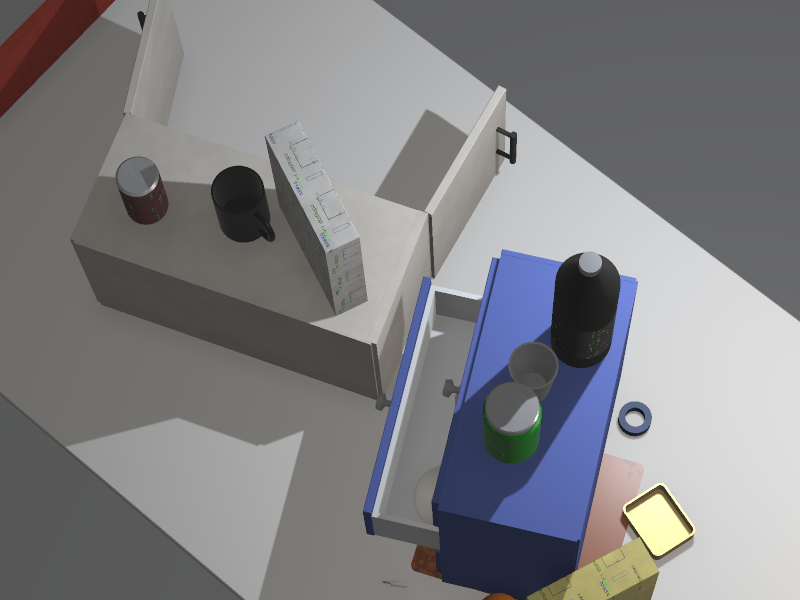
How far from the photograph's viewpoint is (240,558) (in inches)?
147.07

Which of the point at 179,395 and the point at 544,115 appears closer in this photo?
the point at 179,395

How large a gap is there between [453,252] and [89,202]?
24.79 inches

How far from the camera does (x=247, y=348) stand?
3.814 metres

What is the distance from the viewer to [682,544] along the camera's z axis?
146.30 inches

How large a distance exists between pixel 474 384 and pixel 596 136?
4.968ft

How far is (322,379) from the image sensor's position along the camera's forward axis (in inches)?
150.45

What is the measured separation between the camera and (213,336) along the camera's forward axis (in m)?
3.821

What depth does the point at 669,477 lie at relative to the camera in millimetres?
3759

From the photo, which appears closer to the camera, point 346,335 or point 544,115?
point 346,335

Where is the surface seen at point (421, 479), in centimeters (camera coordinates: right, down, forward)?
(3.3, 27.3, 357.0)

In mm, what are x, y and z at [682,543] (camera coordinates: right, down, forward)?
(446, 384, 3708)

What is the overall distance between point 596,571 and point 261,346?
0.702 m

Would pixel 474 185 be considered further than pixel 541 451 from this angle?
Yes

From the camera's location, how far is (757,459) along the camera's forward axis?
376.4cm

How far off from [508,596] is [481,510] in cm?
39.7

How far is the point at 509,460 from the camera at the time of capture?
3.293 m
